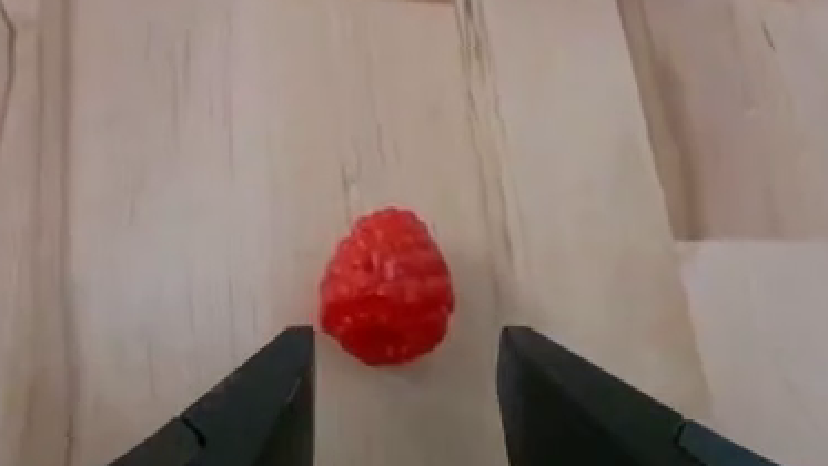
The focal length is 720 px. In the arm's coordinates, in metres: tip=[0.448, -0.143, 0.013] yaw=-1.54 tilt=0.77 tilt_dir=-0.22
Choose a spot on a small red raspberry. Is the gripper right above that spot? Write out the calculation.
Small red raspberry: at (387, 287)
Where the gripper would land: (382, 391)
Gap right in the picture: about -0.003 m
Gap up in the picture: about 0.015 m
Picture right, in the arm's axes = (cos(yaw), sin(yaw)) = (cos(-1.54), sin(-1.54)) = (0.031, -1.000)
Picture up, in the arm's axes = (-sin(yaw), cos(yaw)) = (1.000, 0.031)
Move = gap right * picture right + gap up * picture up = -0.003 * (0.031, -1.000) + 0.015 * (1.000, 0.031) = (0.015, 0.003) m
Target = tip + move = (0.448, -0.143) + (0.015, 0.003) = (0.463, -0.140) m
Length of the move = sqrt(0.015^2 + 0.003^2) = 0.015 m
Lined up (within 0.02 m)? 0.015 < 0.02, so yes
